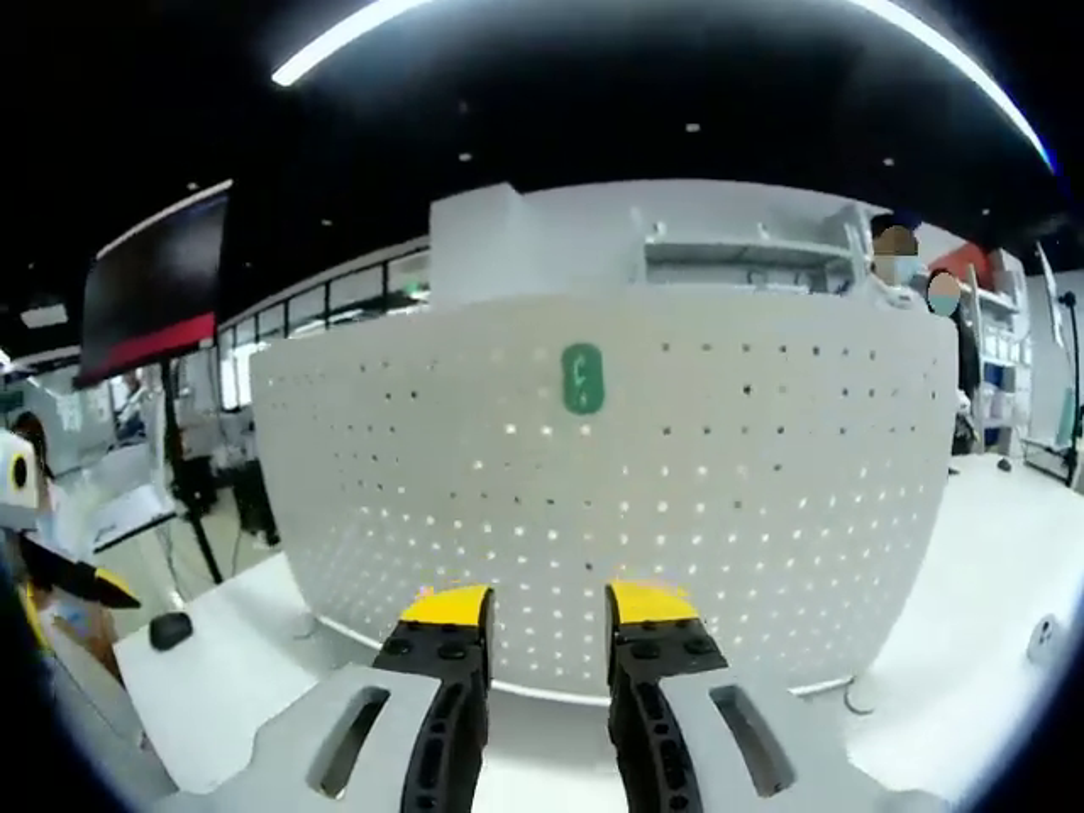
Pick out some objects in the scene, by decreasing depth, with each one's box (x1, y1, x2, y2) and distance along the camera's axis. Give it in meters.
- white shelf: [644, 237, 852, 271], 1.941 m
- green tag: [561, 344, 605, 415], 0.224 m
- white pegboard: [252, 290, 955, 698], 0.199 m

